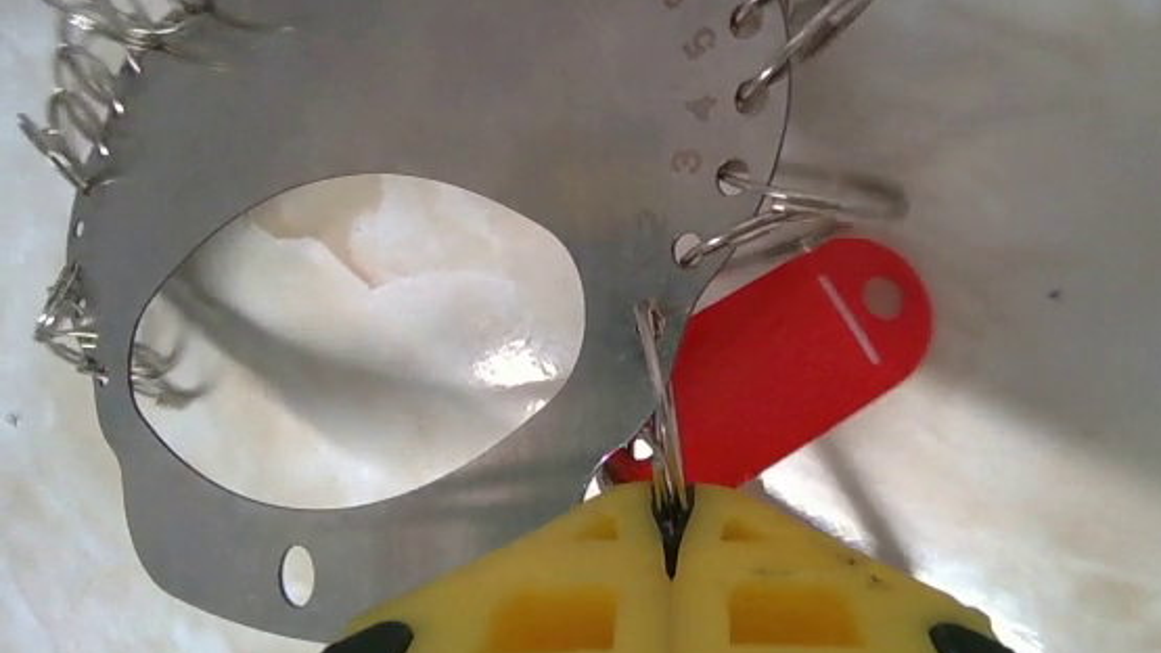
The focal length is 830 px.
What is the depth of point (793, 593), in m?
0.071
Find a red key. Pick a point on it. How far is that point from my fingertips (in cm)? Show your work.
Where the fingertips would meet: at (675, 533), depth ≈ 9.3 cm
Red key: at (806, 344), depth ≈ 11.5 cm
Forward = object depth - fingertip depth = 11.5 - 9.3 = 2.2 cm
Right of the fingertips ≈ 1.8 cm
Down from the fingertips ≈ -1.8 cm
Distance = √(forward² + right² + down²) = √(2.2² + 1.8² + (-1.8)²) = 3.4 cm
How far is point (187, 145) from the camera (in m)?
0.168
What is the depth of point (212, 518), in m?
0.166
